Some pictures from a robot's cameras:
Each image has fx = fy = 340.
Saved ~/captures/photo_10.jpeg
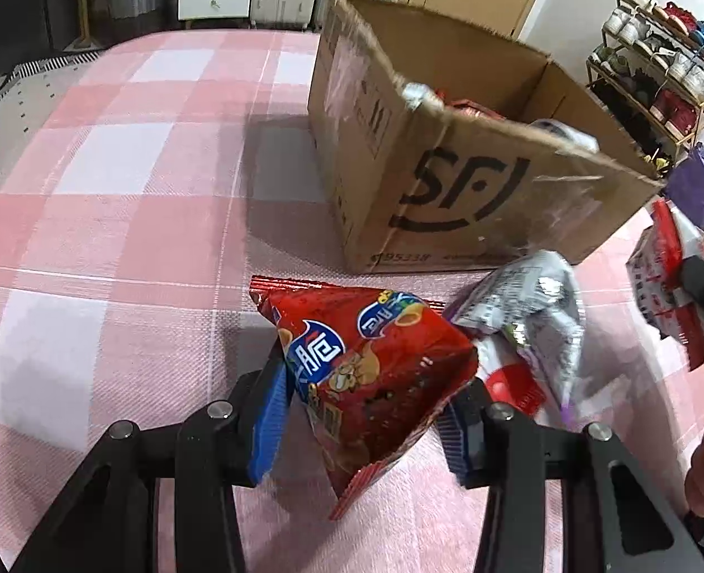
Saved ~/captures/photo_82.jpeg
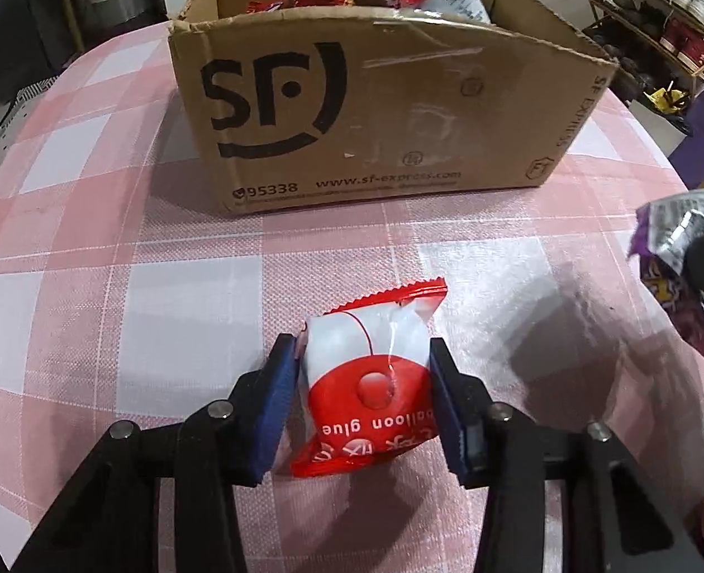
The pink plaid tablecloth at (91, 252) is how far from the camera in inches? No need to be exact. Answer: around 7 inches
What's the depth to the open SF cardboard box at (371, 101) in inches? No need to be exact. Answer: around 5 inches
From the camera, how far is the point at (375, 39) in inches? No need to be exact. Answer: around 4 inches
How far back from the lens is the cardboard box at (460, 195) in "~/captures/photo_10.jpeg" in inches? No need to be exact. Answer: around 5 inches
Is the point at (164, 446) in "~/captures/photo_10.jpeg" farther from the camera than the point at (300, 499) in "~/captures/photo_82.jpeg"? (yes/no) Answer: no
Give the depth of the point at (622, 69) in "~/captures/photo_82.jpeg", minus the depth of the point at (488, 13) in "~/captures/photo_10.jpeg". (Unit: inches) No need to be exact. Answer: -31 inches
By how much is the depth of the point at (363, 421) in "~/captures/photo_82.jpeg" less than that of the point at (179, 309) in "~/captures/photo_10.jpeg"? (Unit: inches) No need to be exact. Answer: 2 inches
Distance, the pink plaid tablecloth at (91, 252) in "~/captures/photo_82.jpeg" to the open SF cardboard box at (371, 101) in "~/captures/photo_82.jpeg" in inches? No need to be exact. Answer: around 7 inches
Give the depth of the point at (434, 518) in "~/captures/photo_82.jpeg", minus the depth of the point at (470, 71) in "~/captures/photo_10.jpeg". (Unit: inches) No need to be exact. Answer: -4 inches
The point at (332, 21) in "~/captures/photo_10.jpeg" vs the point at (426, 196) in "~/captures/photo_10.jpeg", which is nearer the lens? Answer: the point at (426, 196) in "~/captures/photo_10.jpeg"
